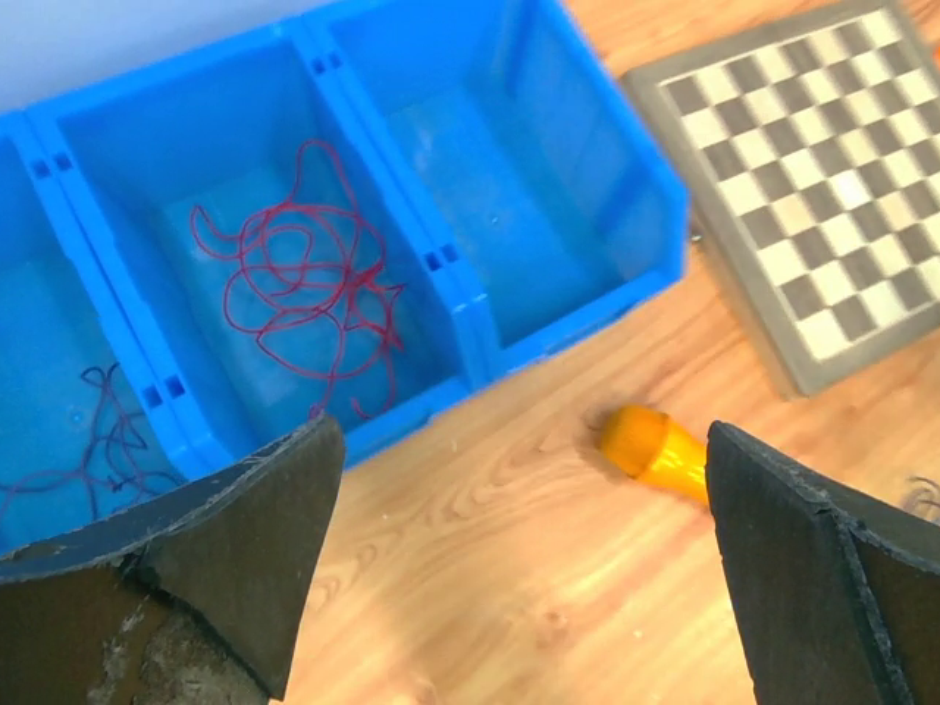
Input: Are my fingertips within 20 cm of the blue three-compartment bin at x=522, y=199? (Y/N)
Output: N
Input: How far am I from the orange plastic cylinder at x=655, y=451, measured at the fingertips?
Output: approx 27.1 cm
